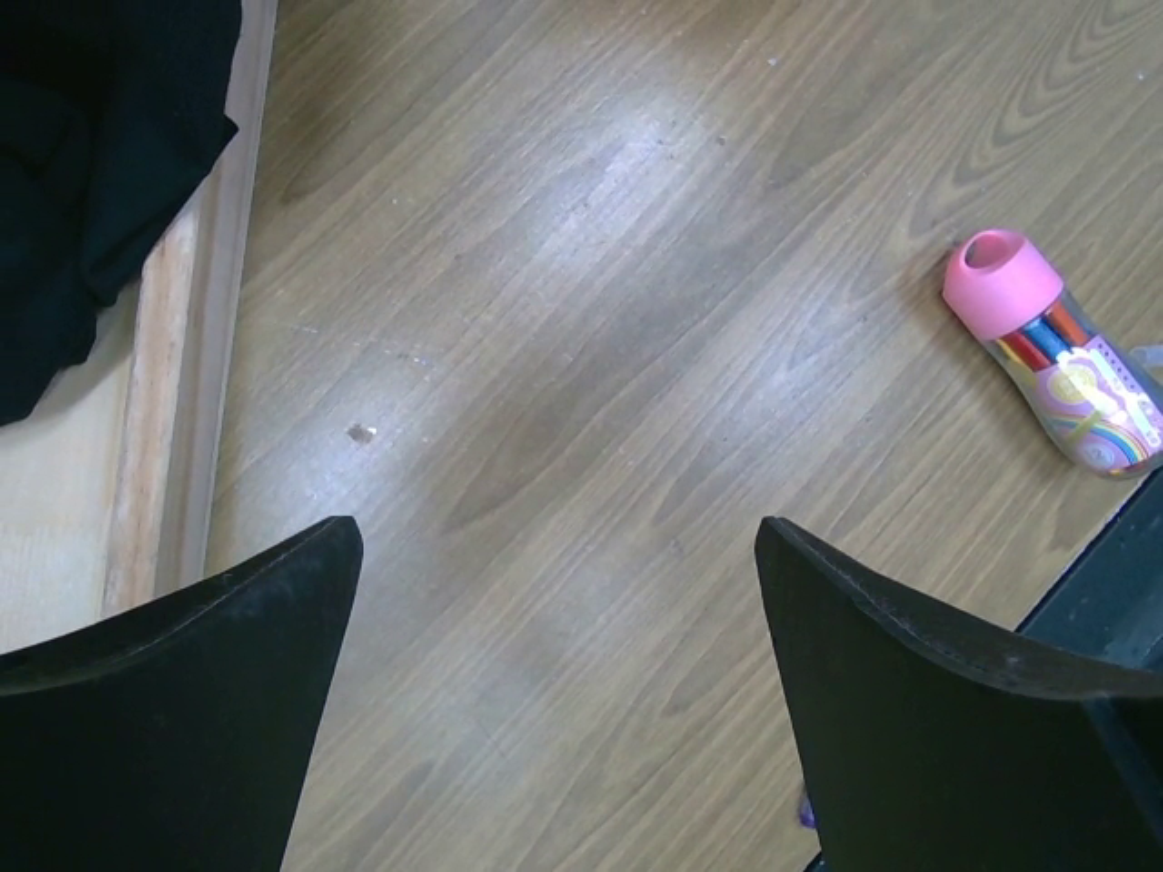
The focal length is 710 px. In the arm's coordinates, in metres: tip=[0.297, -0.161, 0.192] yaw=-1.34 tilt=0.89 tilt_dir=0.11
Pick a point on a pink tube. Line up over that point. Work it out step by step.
Pink tube: at (1054, 355)
Going straight down, the gripper lands at: (516, 490)
Gap right in the picture ≈ 0.243 m
Gap up in the picture ≈ 0.060 m
Picture right, in the arm's axes = (cos(yaw), sin(yaw)) = (cos(-1.34), sin(-1.34)) = (0.229, -0.973)
Picture up, in the arm's axes = (-sin(yaw), cos(yaw)) = (0.973, 0.229)
Move = gap right × picture right + gap up × picture up = 0.243 × (0.229, -0.973) + 0.060 × (0.973, 0.229) = (0.114, -0.223) m
New position = tip + move = (0.297, -0.161) + (0.114, -0.223) = (0.411, -0.384) m
Length of the move = √(0.114² + (-0.223)²) = 0.250 m
Lined up before the move (within 0.02 m)? 0.250 ≥ 0.02, so no
